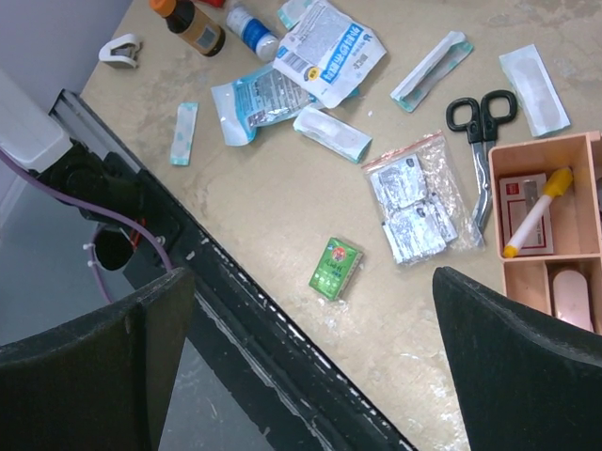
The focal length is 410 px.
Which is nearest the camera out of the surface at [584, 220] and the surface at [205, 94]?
surface at [584, 220]

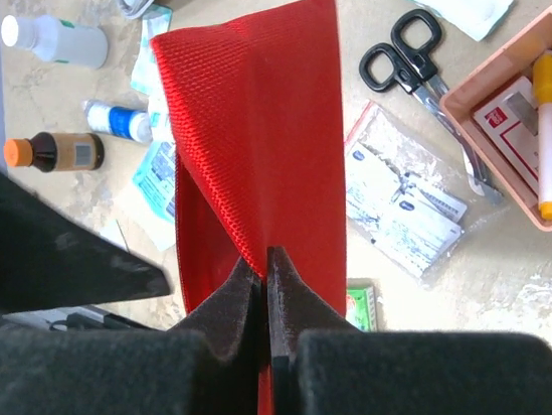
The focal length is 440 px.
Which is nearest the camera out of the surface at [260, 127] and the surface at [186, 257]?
surface at [260, 127]

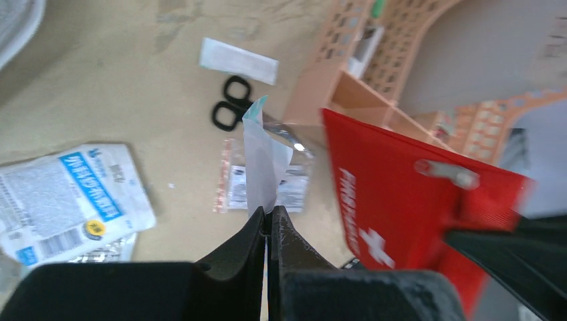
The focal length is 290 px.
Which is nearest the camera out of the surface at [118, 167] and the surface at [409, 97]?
surface at [118, 167]

